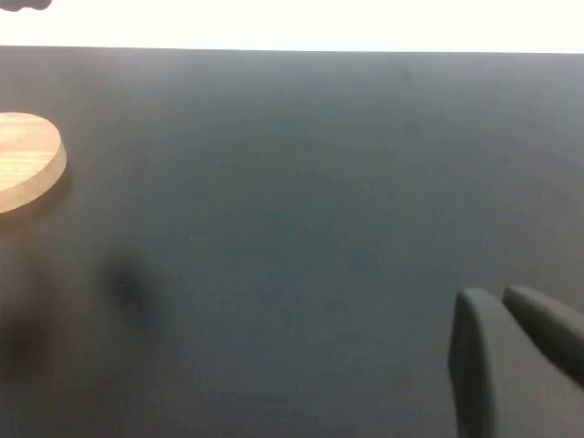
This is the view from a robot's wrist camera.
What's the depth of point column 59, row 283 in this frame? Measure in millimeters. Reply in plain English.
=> Measured from the camera, point column 59, row 283 is 364 millimeters away.
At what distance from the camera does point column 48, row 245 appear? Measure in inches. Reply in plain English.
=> Seen from the camera, point column 48, row 245 lies at a depth of 15.4 inches.
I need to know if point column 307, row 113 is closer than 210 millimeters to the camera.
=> No.
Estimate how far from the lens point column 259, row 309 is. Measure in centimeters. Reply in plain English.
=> In camera coordinates, point column 259, row 309 has a depth of 34.6 centimeters.
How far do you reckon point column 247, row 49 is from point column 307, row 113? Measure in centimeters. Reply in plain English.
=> Point column 307, row 113 lies at a distance from point column 247, row 49 of about 16.0 centimeters.
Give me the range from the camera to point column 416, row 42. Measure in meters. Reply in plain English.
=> From the viewpoint of this photo, point column 416, row 42 is 0.647 meters away.
